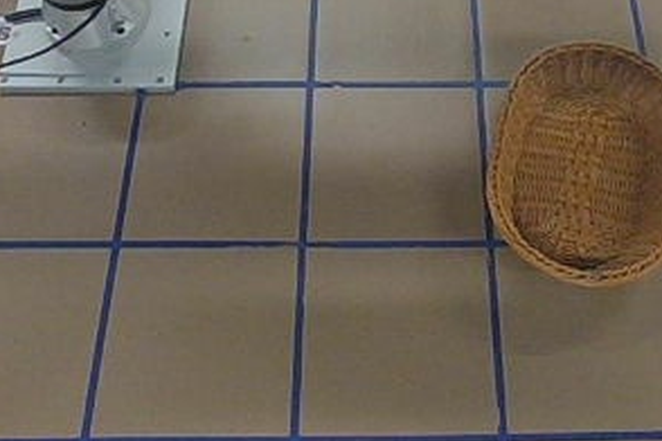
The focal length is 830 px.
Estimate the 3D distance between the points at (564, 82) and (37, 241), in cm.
73.0
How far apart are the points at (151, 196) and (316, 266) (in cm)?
24.1
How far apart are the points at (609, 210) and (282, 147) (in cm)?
43.9
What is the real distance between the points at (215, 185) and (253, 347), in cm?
22.6
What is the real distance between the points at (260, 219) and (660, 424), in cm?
54.3
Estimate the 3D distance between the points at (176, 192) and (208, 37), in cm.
25.2
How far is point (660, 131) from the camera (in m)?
1.093
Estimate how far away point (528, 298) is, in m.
1.024
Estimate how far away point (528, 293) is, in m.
1.027
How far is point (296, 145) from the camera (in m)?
1.133
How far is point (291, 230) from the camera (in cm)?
107.1
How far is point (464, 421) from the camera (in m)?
0.953
